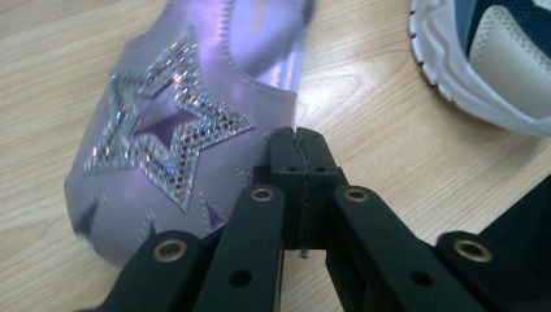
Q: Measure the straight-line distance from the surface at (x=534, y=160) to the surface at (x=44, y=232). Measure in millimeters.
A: 243
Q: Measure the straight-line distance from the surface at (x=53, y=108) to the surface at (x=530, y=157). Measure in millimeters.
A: 245
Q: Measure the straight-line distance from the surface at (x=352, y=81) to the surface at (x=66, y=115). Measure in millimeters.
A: 139
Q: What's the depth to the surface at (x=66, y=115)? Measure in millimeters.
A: 123
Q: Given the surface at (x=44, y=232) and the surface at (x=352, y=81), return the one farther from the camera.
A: surface at (x=352, y=81)
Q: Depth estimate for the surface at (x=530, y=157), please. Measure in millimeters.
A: 158
